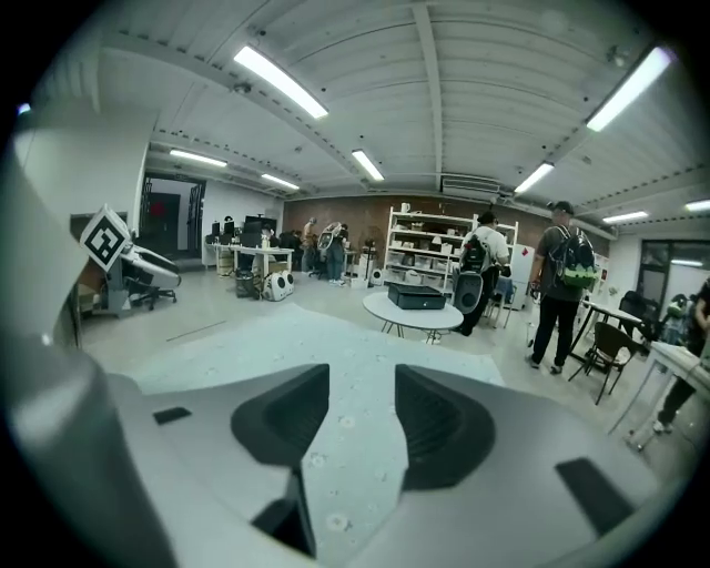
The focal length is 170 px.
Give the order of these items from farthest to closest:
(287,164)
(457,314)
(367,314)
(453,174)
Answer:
(287,164)
(453,174)
(367,314)
(457,314)

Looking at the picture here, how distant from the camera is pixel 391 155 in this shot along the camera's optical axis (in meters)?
2.907

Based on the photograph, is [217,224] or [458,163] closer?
[458,163]

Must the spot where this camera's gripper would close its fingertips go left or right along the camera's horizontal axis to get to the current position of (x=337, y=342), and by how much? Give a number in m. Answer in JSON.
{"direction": "left", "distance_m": 0.062}

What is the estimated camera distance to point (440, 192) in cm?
386.4

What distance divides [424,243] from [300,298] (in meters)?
3.048

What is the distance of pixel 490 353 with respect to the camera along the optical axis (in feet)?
5.062

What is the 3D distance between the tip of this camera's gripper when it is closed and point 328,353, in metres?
0.331

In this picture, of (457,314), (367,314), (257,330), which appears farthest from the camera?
(367,314)

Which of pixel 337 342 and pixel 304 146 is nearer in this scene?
pixel 337 342

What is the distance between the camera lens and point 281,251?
270.9 centimetres

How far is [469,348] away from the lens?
164.6 centimetres

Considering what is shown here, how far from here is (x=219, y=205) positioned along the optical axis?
3.962m

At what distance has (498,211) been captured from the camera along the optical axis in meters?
3.297

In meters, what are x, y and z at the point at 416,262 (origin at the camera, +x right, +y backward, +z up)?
(1.309, -3.909, 0.487)

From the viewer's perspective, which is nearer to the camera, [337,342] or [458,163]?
[337,342]

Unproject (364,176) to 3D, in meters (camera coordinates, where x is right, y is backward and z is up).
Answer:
(0.058, -3.937, 2.752)

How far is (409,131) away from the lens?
205.2cm

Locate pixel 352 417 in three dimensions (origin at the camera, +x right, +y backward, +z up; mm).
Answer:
(-17, -234, -225)

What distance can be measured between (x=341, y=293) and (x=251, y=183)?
4.661 m

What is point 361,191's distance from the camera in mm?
4735

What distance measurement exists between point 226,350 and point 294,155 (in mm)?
4253

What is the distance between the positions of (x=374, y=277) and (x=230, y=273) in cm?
367.7

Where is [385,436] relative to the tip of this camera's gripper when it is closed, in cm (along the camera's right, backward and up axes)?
(4.2, -9.4, -18.1)

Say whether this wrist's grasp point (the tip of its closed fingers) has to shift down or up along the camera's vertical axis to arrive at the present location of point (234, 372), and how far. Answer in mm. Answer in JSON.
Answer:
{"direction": "down", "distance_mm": 137}

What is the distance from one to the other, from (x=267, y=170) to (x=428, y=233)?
172.98 inches

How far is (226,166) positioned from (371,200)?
161.54 inches
